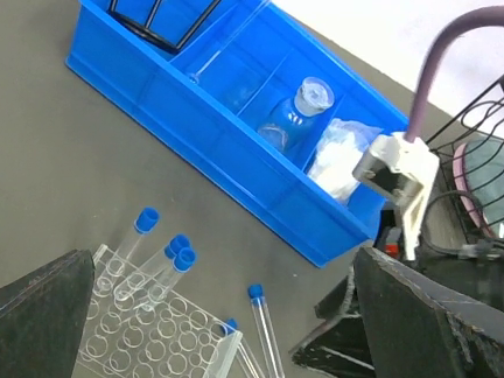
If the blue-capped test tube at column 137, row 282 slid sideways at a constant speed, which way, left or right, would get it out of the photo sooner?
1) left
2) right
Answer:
1
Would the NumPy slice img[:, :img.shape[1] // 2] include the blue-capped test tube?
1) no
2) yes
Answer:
2
